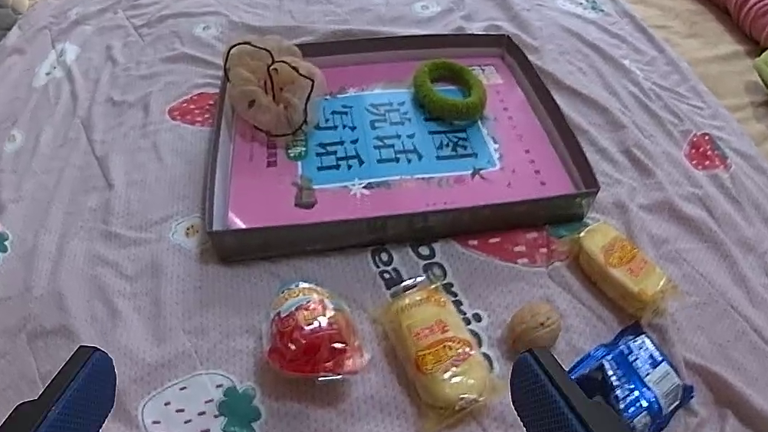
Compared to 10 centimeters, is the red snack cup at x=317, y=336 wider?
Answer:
No
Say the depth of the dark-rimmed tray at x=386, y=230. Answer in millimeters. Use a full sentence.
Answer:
The distance from the camera to the dark-rimmed tray at x=386, y=230 is 335 millimeters.
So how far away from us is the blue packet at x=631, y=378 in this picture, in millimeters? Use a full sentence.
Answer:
The blue packet at x=631, y=378 appears at a camera distance of 226 millimeters.
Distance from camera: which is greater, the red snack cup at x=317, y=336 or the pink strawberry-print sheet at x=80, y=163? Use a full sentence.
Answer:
From the camera's viewpoint, the farther of the red snack cup at x=317, y=336 and the pink strawberry-print sheet at x=80, y=163 is the pink strawberry-print sheet.
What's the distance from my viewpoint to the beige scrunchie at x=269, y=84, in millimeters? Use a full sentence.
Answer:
The z-distance from the camera to the beige scrunchie at x=269, y=84 is 418 millimeters.
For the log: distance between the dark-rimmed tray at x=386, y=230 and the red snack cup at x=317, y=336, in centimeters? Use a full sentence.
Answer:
Measured point to point, the dark-rimmed tray at x=386, y=230 and the red snack cup at x=317, y=336 are 11.2 centimeters apart.
